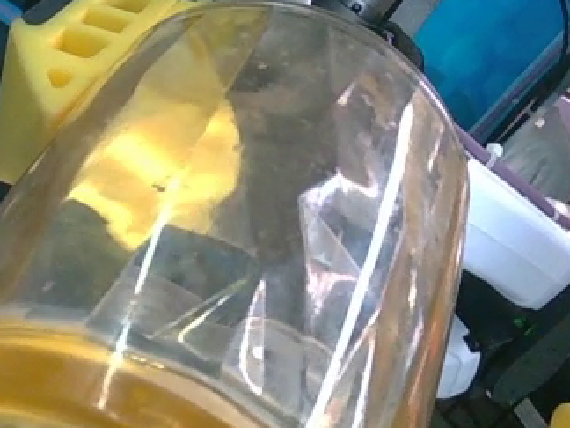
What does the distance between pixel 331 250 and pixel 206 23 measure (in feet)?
0.149

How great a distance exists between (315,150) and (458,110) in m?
0.688

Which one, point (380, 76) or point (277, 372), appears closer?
point (277, 372)

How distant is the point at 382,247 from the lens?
8.9cm

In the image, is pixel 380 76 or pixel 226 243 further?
pixel 380 76

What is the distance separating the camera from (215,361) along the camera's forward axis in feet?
0.212

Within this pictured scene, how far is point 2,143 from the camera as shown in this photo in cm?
12.7

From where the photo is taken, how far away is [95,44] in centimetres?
13.5

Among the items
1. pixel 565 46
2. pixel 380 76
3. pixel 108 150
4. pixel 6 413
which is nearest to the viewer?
pixel 6 413

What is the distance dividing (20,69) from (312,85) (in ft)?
0.197

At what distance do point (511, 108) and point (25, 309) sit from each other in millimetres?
747

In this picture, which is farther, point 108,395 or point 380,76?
point 380,76

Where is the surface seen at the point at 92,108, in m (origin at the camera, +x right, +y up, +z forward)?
(-0.026, 0.014, 0.091)

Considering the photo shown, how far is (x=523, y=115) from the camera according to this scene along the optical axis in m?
0.731

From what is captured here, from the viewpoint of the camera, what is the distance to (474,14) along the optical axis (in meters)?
0.693

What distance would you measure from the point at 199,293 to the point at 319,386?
16mm

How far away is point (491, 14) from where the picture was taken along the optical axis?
27.48 inches

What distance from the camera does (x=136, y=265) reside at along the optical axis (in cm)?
6.7

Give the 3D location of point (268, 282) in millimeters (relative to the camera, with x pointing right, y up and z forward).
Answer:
(-2, -7, 73)

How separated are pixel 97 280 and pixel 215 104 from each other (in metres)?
0.032

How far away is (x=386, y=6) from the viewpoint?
24.7 centimetres

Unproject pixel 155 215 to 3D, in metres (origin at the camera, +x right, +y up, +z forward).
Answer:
(-0.014, 0.000, 0.072)

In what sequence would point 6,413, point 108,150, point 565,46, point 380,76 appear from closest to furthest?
point 6,413
point 108,150
point 380,76
point 565,46
